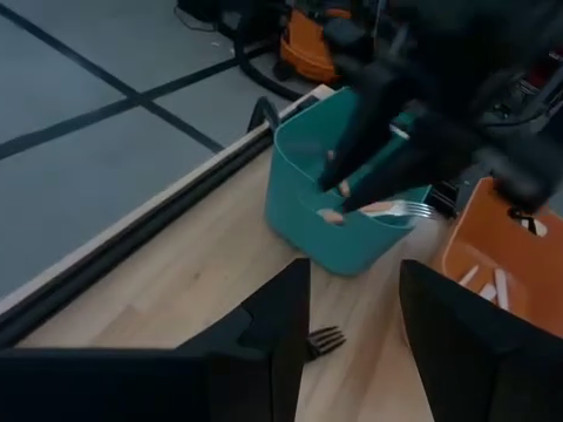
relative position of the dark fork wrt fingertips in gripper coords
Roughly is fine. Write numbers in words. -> left: zero inches, down: eight inches and forward: nine inches
